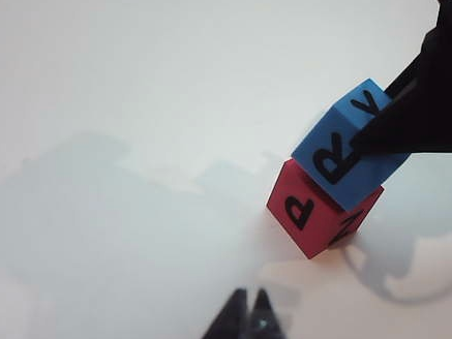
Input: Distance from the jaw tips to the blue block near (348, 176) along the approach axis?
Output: 16.8 centimetres in the pointing direction.
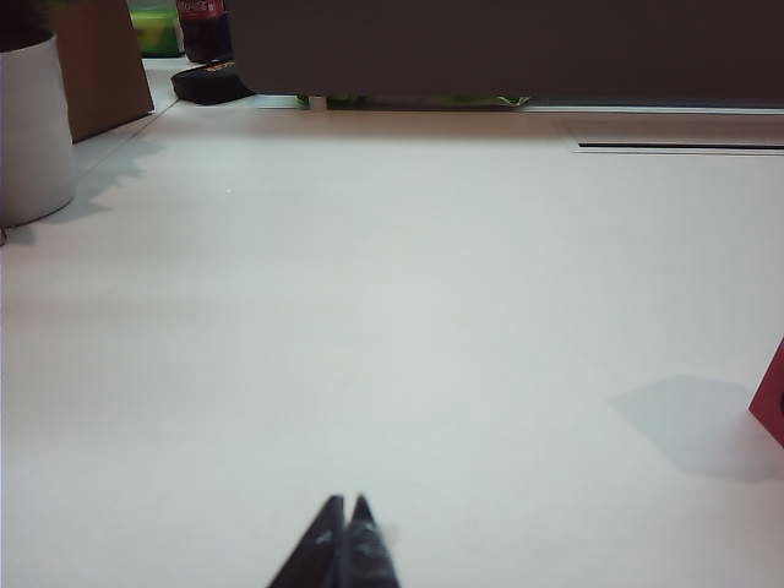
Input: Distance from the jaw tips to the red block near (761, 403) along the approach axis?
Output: 16.8 centimetres in the pointing direction.
